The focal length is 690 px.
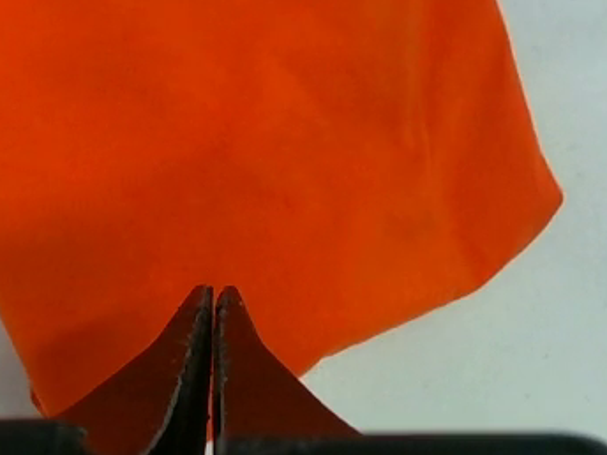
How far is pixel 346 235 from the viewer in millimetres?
231

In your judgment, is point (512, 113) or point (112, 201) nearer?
point (112, 201)

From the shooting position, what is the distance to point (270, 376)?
0.318 feet

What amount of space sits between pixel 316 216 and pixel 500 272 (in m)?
0.095

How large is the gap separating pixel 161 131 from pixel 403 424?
0.140m

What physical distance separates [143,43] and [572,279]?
206mm

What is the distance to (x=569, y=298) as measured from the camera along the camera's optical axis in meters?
0.301

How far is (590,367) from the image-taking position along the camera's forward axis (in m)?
0.307

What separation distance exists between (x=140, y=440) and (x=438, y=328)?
20.7 centimetres

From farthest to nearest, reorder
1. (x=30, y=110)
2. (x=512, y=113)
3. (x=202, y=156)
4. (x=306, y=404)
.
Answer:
(x=512, y=113), (x=202, y=156), (x=30, y=110), (x=306, y=404)

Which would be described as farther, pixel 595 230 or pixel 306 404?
pixel 595 230

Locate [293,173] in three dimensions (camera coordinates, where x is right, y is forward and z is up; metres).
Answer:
(-0.004, 0.221, 0.017)

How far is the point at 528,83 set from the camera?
0.288 meters

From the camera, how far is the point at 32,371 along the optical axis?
18.6cm

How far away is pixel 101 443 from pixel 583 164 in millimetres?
277

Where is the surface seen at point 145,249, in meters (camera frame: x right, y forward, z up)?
(-0.046, 0.199, -0.006)

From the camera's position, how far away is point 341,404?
0.245 meters

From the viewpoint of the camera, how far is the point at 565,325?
0.300 meters

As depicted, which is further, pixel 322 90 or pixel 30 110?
pixel 322 90

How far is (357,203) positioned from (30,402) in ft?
0.390

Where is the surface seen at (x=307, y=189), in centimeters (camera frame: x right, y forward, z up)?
(0.1, 22.4, 1.2)

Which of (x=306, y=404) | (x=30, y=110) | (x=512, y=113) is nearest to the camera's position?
(x=306, y=404)

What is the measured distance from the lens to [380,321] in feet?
0.780
